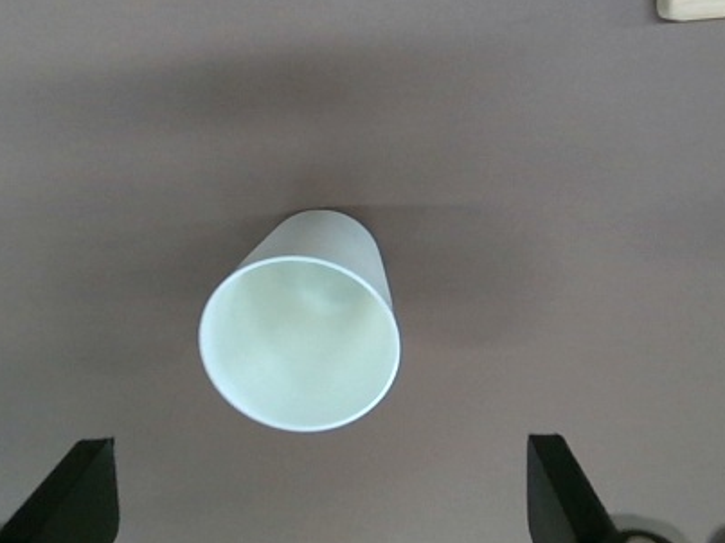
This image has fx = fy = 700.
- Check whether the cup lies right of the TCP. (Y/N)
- N.
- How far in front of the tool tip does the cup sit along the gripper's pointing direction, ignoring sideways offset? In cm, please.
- 17.0 centimeters.
